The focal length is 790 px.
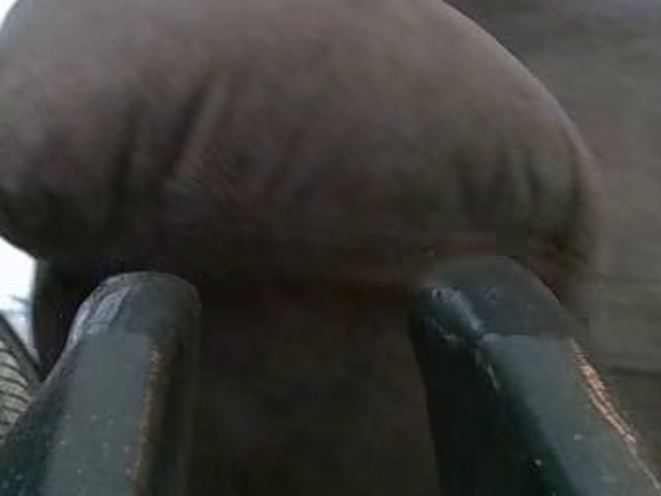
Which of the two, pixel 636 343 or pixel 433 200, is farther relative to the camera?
pixel 636 343

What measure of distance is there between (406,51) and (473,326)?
0.226m

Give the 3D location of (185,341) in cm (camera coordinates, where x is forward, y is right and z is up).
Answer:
(8.2, -1.5, -1.0)

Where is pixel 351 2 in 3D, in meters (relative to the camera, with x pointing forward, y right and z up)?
(0.304, 0.008, 0.094)

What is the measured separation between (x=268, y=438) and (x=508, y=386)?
0.318 metres

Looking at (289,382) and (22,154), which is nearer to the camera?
(22,154)

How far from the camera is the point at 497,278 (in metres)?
0.092

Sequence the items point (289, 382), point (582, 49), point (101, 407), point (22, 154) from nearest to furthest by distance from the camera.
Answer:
point (101, 407), point (22, 154), point (289, 382), point (582, 49)

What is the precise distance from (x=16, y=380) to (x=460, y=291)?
0.304 metres

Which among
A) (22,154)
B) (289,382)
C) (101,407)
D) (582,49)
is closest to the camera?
(101,407)

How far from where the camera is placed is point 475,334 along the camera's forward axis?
7.9 cm

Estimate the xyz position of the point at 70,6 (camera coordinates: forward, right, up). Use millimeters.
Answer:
(298, -101, 94)

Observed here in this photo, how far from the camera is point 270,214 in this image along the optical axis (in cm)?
27.7

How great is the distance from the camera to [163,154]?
26.2 cm

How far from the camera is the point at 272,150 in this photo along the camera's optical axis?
270 mm

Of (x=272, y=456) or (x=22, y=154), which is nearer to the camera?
(x=22, y=154)

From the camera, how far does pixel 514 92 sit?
12.17 inches

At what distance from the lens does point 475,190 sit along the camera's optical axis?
0.962 feet

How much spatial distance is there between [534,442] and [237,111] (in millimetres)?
216

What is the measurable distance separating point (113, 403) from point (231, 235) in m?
0.216

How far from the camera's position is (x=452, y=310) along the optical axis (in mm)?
87

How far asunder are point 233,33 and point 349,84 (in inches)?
1.75

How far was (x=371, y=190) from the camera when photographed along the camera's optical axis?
0.920ft
